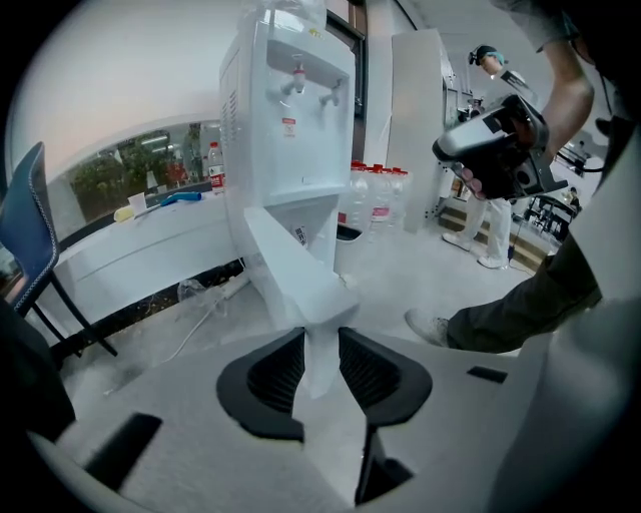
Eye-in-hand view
**Question:** need distance the spot at pixel [347, 286] to the spot at pixel [413, 200]
[cm]
**Answer:** 101.4 centimetres

**Question:** Relative to the camera, is the spot at pixel [321, 223] farther off than the spot at pixel [427, 237]? Write 1 for yes and 0 for no.
**Answer:** 0

**Question:** need distance the spot at pixel [321, 223] to the spot at pixel [263, 132]
[cm]
**Answer:** 36.2 centimetres

**Question:** Is the distance from the camera to the spot at pixel [413, 200] smaller than the distance from the camera to the spot at pixel [347, 286]? Write 1 for yes and 0 for no.
**Answer:** 0

**Question:** The spot at pixel [263, 132] and the spot at pixel [196, 207]: how much farther off is the second one? [cm]
**Answer:** 22.7 centimetres

**Question:** What's the as-the-crow-flies distance from the spot at pixel [199, 205] to the spot at pixel [196, 207]? [cm]
**Answer:** 1.3 centimetres

**Question:** depth of the spot at pixel [199, 205]
[cm]
**Answer:** 45.9 centimetres

